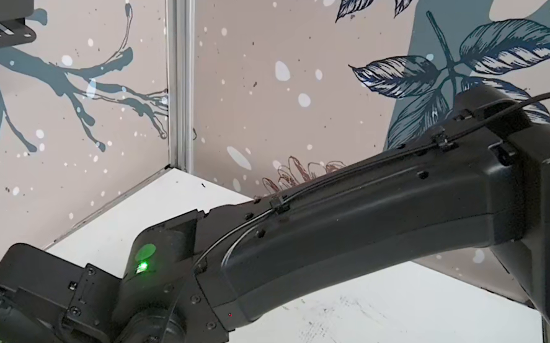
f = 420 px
Find the distance between the spot at pixel column 434, row 301 and the camera.
0.654 m.
What distance separates the spot at pixel column 215, row 312 from the camera?
0.238 m.
What depth would a depth sensor at the camera report for the spot at pixel column 371, row 38?
0.674 m.
Tell me which of the spot at pixel column 394, row 160 and the spot at pixel column 137, row 13 is more distant from the lens.
The spot at pixel column 137, row 13.
Which of the spot at pixel column 319, row 226 and the spot at pixel column 2, row 168 is at the front, depth-wise?
The spot at pixel column 319, row 226.
Calculate the distance from the spot at pixel column 2, row 168 to the spot at pixel column 215, row 312.
0.494 m.
